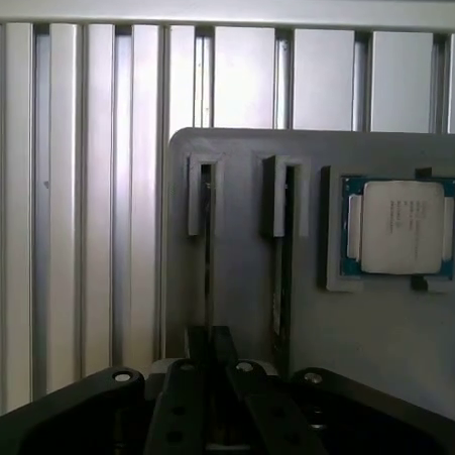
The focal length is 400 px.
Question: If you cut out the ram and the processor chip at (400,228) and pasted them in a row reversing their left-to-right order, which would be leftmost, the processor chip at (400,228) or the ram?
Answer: the processor chip

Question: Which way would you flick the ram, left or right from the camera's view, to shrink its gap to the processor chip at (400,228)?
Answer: right

